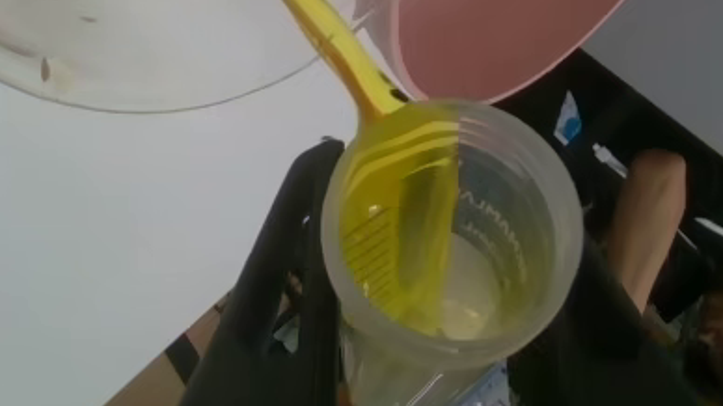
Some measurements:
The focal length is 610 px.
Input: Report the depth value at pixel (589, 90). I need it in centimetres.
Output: 90.6
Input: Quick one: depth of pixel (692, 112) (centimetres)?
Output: 56.4
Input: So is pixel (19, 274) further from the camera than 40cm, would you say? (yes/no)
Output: no
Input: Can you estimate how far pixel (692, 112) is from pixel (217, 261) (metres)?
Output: 0.467
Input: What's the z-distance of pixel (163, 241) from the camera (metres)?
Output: 0.293
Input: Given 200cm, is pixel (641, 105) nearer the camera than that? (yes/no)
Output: yes
